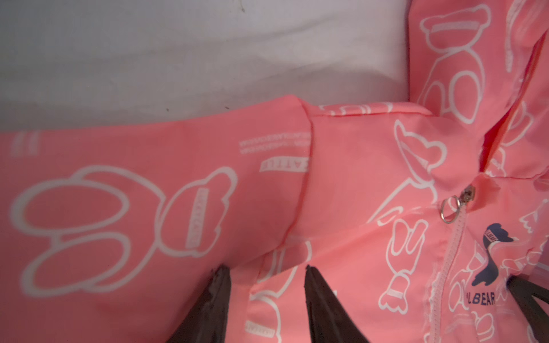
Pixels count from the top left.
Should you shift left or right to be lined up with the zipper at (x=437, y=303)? right
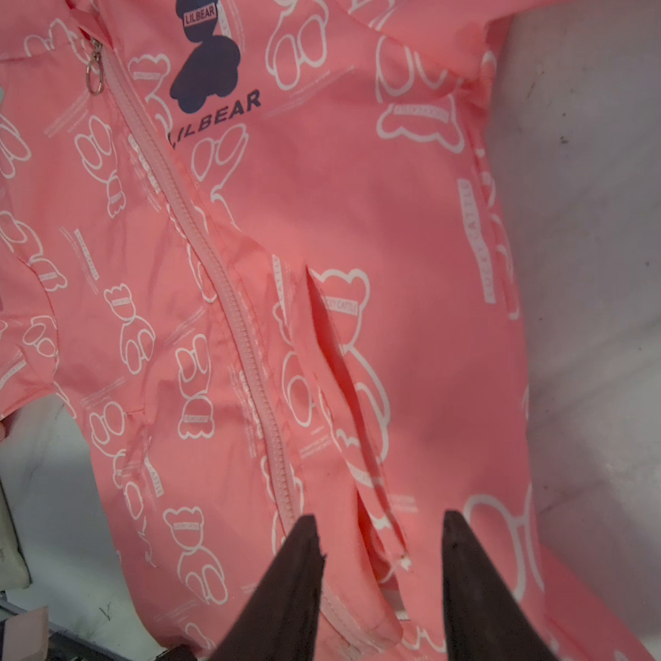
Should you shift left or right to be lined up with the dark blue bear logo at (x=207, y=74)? left
